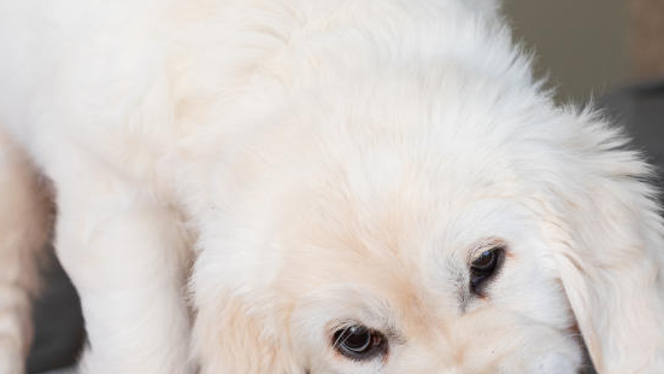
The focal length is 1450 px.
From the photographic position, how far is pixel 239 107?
173cm

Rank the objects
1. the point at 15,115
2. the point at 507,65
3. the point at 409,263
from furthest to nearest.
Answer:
1. the point at 15,115
2. the point at 507,65
3. the point at 409,263

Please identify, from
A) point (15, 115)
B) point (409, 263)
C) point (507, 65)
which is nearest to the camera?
point (409, 263)

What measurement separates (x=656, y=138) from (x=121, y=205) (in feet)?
8.21

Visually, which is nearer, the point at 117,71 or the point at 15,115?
the point at 117,71

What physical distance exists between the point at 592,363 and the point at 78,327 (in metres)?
2.59

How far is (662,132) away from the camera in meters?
4.11

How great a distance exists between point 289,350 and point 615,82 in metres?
6.77

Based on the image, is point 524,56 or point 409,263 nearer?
point 409,263

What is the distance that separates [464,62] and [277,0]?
25 centimetres

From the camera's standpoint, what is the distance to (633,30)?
26.7 feet

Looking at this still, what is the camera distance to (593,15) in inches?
322

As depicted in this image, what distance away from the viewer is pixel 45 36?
1982mm

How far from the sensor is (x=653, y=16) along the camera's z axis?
7900 millimetres

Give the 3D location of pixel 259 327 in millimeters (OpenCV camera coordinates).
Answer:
(-81, 156, 1614)

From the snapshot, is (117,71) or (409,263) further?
(117,71)

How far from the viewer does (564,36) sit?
8206 mm

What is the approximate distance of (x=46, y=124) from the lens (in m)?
1.97

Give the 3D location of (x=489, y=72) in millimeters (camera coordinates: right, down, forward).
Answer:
(190, -137, 1743)

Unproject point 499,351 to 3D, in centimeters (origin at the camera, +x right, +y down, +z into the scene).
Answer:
(18, 18, 154)

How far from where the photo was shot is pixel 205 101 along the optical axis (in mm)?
1763

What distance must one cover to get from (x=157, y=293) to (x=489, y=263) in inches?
21.0

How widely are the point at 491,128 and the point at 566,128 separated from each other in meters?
0.14
